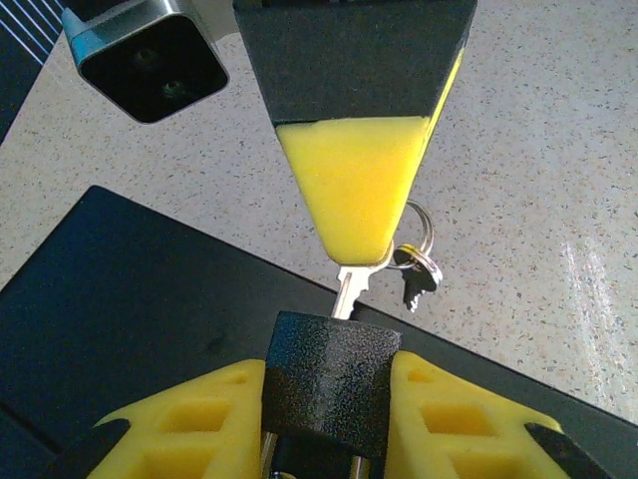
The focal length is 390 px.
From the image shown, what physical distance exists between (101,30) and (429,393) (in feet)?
0.45

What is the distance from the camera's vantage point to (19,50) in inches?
17.89

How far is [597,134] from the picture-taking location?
320 mm

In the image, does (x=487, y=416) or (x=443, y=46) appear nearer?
(x=487, y=416)

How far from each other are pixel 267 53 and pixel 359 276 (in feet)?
0.20

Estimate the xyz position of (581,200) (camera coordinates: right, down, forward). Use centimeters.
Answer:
(20.3, -3.0, 29.7)

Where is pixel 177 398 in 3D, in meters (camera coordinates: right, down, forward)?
(-0.026, 0.029, 0.070)

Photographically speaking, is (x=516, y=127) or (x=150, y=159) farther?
(x=150, y=159)

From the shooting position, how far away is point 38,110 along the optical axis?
445 mm

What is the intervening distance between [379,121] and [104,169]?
38.0 centimetres

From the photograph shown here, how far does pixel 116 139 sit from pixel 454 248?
13.84 inches

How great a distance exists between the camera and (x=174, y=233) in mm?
133

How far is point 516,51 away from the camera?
1.227ft

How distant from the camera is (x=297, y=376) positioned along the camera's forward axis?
0.09m

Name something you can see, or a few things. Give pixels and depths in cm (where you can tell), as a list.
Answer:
- padlock (329, 384): 8.6 cm
- split ring (424, 225)
- key (349, 288): 10.3 cm

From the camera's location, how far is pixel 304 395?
3.37 inches

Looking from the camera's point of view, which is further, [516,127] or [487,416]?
[516,127]

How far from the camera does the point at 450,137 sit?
1.118ft
